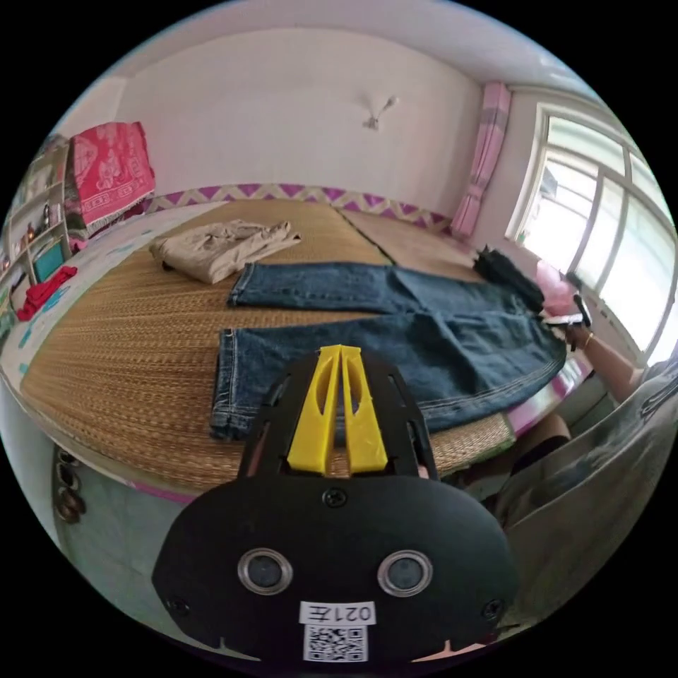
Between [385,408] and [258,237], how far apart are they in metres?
0.686

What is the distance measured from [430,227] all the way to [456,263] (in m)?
1.739

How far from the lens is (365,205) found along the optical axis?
2.059 metres

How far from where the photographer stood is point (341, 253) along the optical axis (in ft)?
2.312

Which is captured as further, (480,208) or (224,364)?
(480,208)

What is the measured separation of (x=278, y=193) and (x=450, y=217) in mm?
2300

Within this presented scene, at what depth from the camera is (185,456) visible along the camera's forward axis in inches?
6.64

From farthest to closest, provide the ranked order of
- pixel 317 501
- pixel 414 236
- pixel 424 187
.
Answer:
pixel 424 187 > pixel 414 236 > pixel 317 501

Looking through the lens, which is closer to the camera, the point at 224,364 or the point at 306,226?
the point at 224,364

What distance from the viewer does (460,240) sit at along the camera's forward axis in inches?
86.51

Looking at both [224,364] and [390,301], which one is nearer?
[224,364]

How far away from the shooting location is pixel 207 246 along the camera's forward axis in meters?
0.553

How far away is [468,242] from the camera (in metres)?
2.114

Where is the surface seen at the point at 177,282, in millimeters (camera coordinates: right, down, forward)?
(-458, -175, 435)

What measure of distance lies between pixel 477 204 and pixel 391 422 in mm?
3012

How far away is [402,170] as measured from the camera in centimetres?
177.7

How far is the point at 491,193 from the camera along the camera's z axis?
1.573 m

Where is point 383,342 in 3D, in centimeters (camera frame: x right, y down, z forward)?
(8.4, -0.4, 37.5)

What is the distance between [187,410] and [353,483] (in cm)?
27.2

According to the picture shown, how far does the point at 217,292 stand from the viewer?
0.423m

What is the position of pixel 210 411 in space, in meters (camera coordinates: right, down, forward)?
(-0.172, 0.088, 0.225)

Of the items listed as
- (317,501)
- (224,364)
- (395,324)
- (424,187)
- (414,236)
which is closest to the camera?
(317,501)

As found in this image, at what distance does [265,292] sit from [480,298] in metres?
0.827
